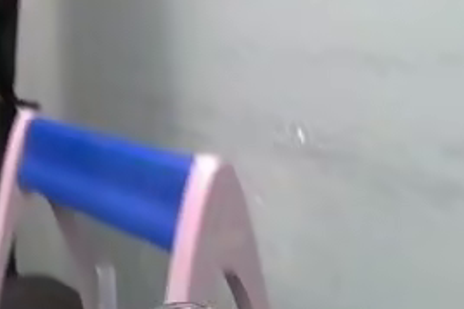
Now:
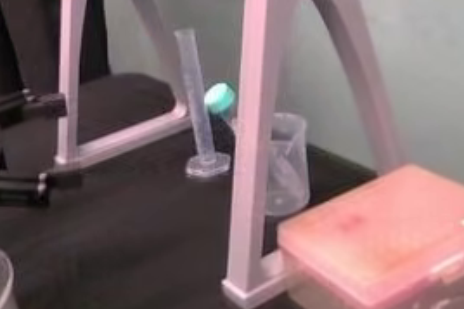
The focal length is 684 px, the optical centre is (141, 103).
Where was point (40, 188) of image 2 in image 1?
out of view
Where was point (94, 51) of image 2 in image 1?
hidden
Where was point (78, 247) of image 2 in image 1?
out of view
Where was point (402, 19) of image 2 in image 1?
[295, 253]
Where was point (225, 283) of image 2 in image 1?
out of view
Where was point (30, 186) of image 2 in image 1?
out of view
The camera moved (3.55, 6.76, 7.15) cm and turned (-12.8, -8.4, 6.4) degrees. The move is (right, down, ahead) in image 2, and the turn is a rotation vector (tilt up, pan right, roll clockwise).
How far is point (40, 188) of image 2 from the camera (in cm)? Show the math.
Same point in image 1: out of view, so can't triangulate
Estimated depth ≈ 44.8 cm
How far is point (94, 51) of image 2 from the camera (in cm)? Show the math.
Same point in image 1: hidden, so can't triangulate
Estimated depth ≈ 136.5 cm
